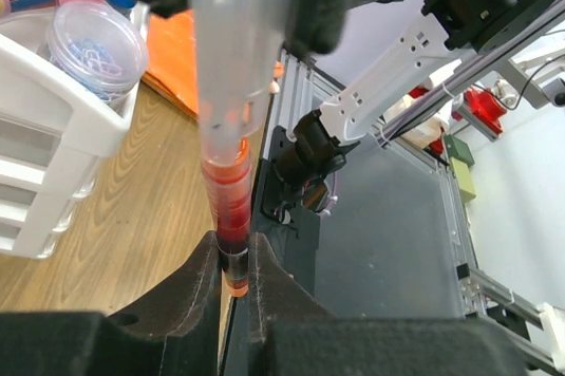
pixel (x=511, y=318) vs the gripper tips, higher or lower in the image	lower
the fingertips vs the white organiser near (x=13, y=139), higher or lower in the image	lower
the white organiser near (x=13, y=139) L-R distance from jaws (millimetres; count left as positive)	+156
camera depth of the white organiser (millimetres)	277
